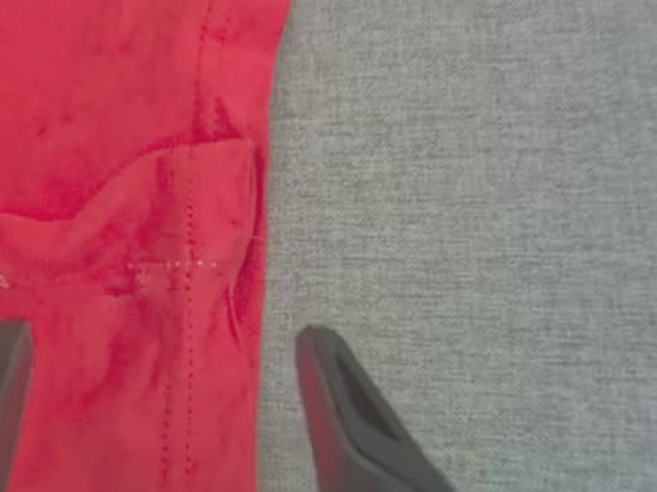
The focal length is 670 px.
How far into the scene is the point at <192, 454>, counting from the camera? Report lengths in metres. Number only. 0.137
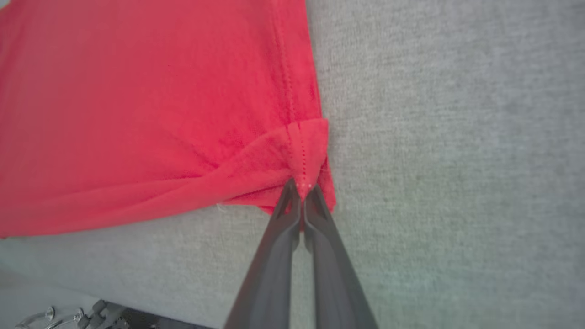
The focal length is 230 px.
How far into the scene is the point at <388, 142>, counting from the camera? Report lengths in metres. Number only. 0.093
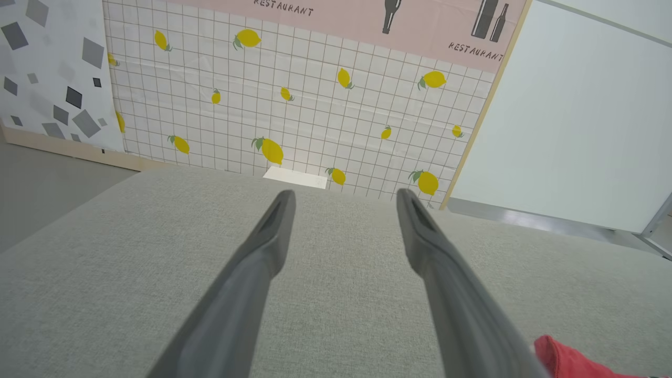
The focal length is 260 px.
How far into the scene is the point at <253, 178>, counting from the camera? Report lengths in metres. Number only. 0.454
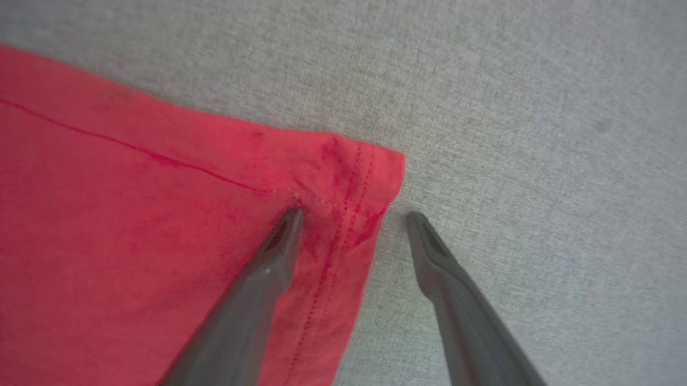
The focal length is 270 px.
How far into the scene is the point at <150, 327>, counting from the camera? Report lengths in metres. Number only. 0.091
